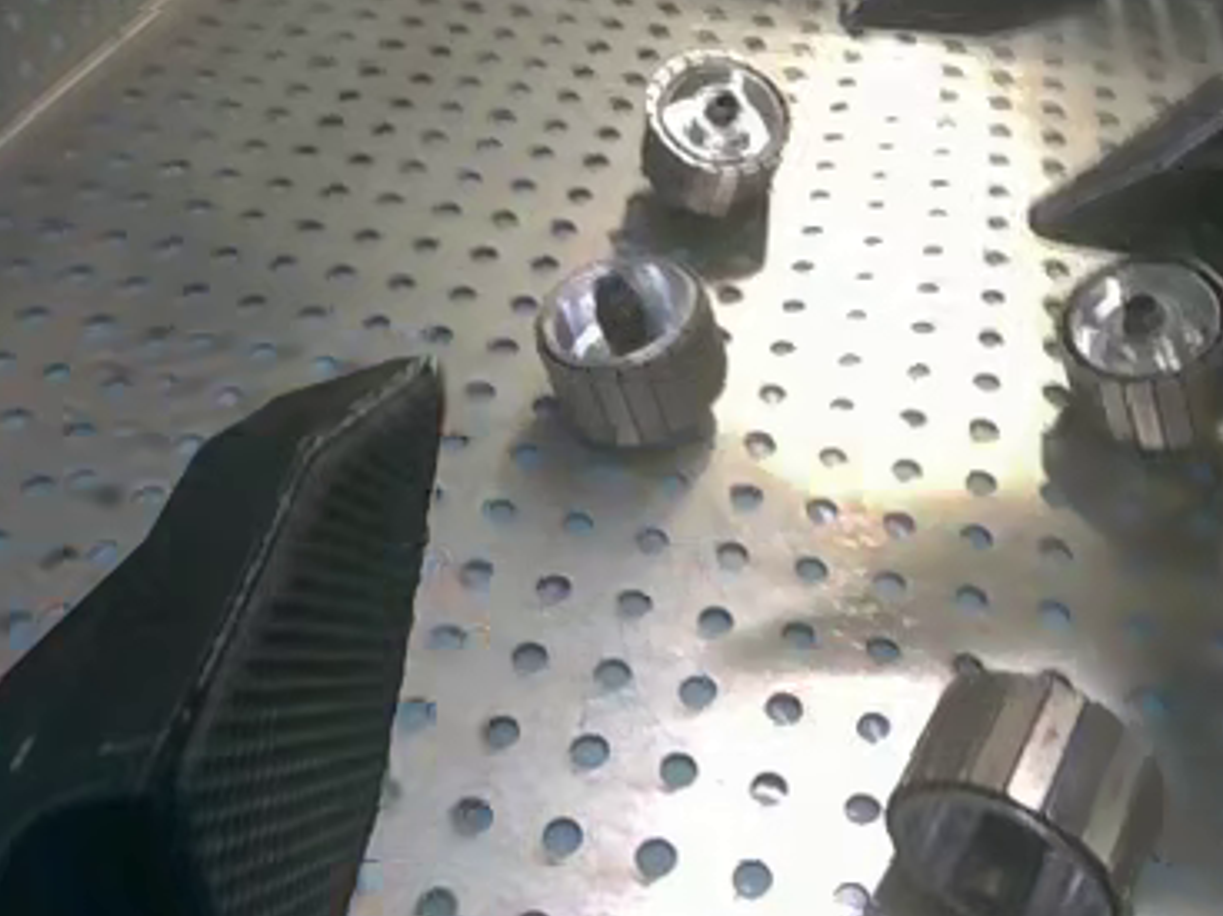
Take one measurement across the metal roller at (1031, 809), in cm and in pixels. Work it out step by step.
Actual span ≈ 3.4 cm
Opposite edges: (914, 751), (1141, 864)
Apparent span = √((1141 − 914)² + (864 − 751)²) = 254 px
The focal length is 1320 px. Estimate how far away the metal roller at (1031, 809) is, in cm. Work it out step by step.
Distance from the camera = focal length × actual span / apparent span = 1320 × 3.4 / 254 = 17.7 cm
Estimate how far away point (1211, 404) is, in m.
0.275
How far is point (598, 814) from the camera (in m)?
0.214
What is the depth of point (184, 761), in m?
0.060
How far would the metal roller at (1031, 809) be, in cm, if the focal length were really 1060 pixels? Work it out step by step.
Distance from the camera = focal length × actual span / apparent span = 1060 × 3.4 / 254 = 14.2 cm
